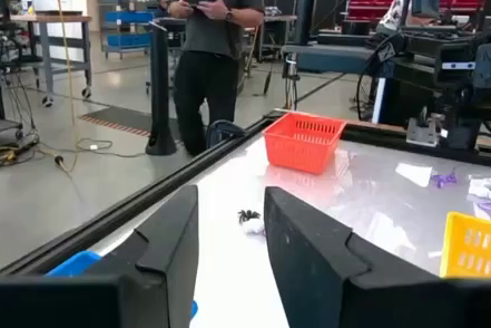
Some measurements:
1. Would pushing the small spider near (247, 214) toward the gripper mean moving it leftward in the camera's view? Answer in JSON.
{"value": "yes"}
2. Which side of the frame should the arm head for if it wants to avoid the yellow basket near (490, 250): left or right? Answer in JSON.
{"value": "left"}
